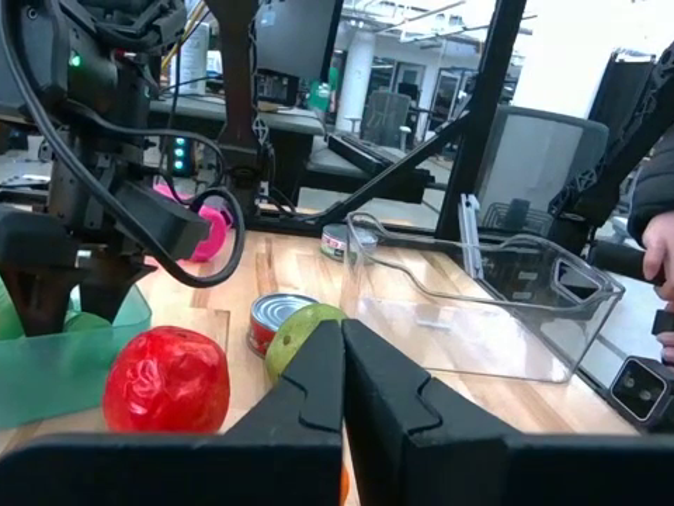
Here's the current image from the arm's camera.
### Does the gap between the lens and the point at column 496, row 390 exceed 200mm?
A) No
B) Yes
B

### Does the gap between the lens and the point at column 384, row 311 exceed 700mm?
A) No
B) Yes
A

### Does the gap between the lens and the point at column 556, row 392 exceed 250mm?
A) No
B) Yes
B

